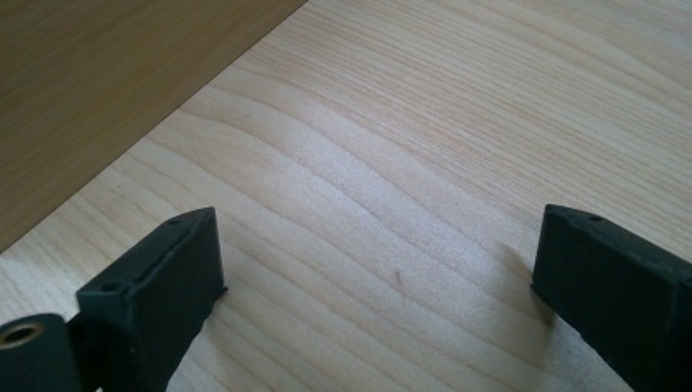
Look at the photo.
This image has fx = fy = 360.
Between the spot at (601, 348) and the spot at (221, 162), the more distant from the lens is the spot at (221, 162).
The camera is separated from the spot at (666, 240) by 10.4 cm.
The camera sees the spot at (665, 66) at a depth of 13.8 cm.
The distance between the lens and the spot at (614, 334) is 6.5 cm.
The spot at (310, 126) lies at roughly 12.4 cm from the camera.
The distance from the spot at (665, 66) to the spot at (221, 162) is 17.2 cm.
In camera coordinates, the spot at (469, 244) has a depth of 10.4 cm.
